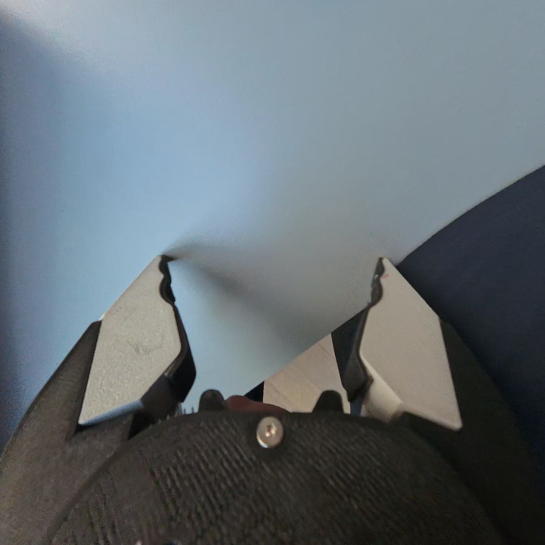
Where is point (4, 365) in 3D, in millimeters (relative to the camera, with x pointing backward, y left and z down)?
(-171, 201, 69)

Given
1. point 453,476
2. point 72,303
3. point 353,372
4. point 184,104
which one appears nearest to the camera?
point 453,476

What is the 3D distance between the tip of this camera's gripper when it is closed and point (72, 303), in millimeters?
140

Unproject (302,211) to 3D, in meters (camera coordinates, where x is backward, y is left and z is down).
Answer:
(-0.136, -0.018, -0.036)

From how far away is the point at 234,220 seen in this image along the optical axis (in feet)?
0.451

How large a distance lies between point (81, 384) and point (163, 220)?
0.098 m

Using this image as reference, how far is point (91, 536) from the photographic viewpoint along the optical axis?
0.037m

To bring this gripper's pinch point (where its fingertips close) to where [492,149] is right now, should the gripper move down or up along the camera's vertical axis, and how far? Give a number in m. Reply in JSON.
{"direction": "up", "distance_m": 0.052}

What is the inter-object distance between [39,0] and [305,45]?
0.407 feet

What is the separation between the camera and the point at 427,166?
0.127 m

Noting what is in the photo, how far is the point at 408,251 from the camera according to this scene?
0.143 meters

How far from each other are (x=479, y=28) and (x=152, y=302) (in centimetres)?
19.4

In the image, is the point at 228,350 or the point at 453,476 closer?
the point at 453,476

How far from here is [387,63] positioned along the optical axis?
0.370 feet

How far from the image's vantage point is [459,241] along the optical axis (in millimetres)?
133

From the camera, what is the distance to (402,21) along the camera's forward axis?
108 millimetres

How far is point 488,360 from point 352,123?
0.132 metres

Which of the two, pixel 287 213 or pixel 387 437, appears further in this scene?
pixel 287 213

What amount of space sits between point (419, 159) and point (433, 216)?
34 mm

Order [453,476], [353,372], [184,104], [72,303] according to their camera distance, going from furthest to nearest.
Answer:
[72,303] → [184,104] → [353,372] → [453,476]

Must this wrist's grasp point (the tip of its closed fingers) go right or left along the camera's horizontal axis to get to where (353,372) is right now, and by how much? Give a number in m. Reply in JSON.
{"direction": "right", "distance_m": 0.026}

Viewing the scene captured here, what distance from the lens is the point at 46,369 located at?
0.566ft

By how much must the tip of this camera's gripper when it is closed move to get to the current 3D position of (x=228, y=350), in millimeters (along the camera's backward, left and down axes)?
(-16, 32, 72)

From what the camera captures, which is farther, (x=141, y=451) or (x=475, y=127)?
(x=475, y=127)

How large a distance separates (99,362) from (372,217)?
14.4 centimetres

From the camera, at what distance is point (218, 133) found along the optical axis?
0.403 feet

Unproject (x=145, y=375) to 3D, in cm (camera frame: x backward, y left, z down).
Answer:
(-6.5, 3.6, 2.9)
